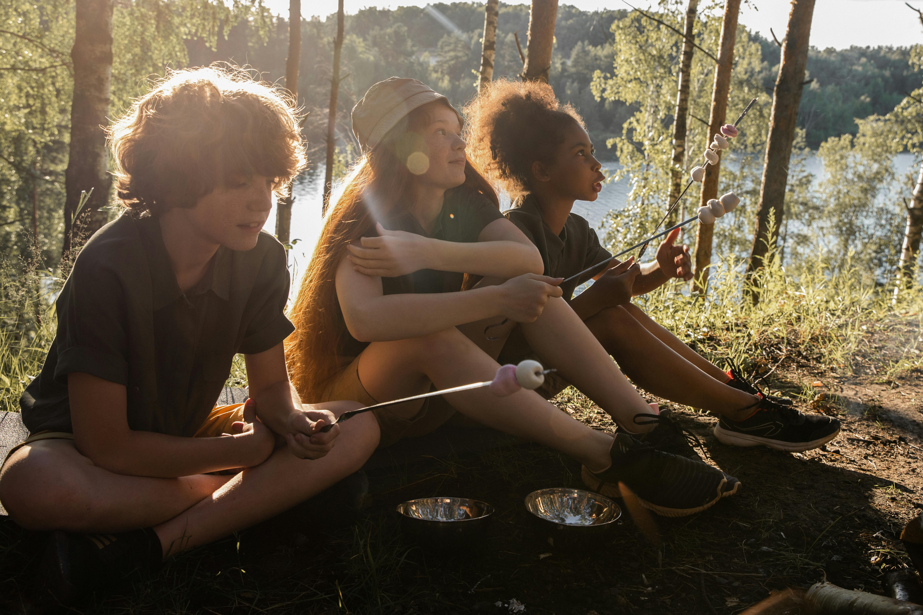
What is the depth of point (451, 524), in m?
1.570
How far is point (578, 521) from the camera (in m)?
1.771
